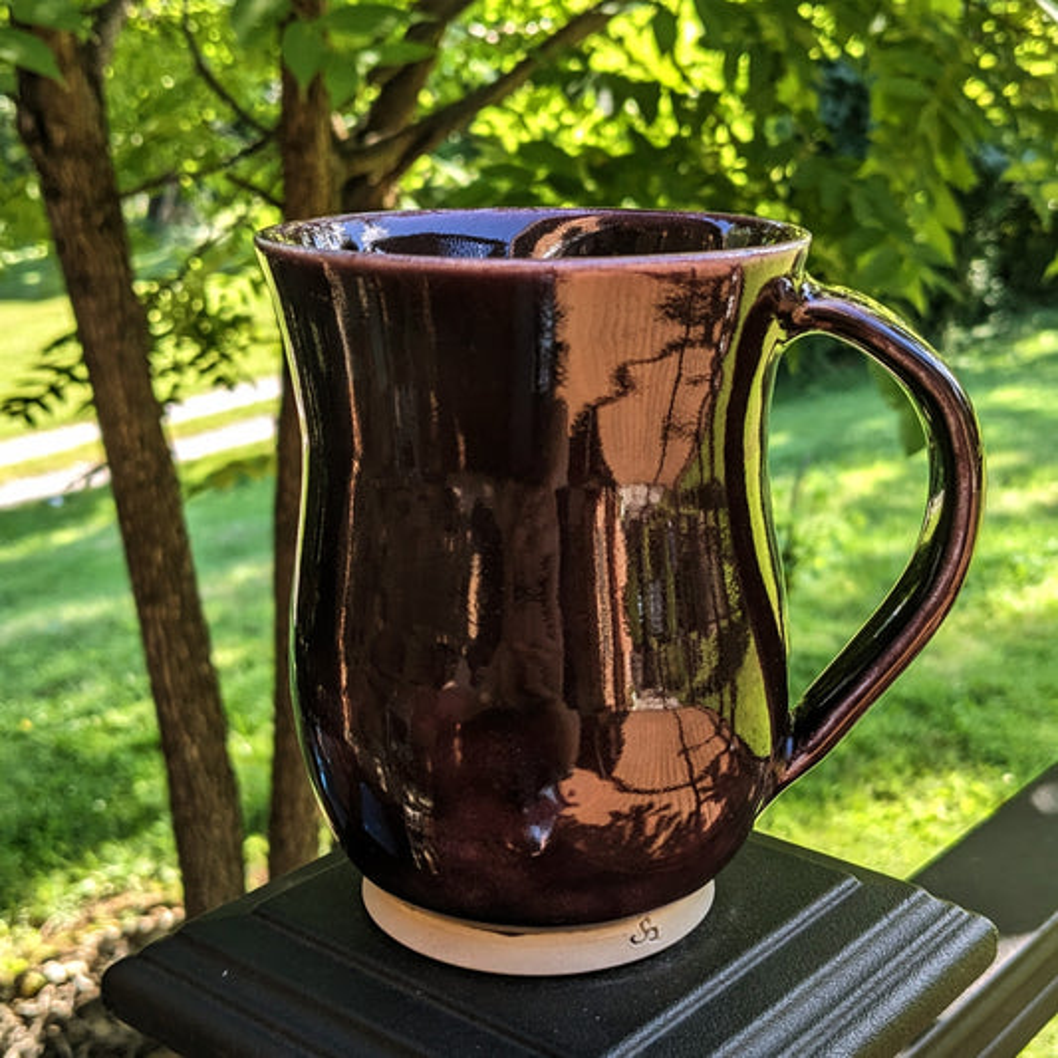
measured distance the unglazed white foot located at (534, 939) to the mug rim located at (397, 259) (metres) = 0.117
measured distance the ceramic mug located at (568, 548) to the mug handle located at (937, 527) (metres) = 0.067
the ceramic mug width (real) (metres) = 0.105
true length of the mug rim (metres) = 0.089
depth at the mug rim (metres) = 0.319
